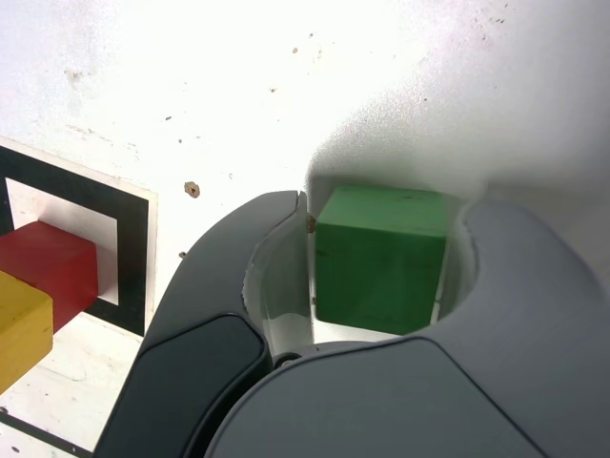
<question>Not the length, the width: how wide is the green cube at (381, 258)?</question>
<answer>1.5 in.</answer>
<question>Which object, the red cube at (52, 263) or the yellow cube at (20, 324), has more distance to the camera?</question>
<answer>The red cube.</answer>
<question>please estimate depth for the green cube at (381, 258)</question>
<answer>4.5 in.</answer>
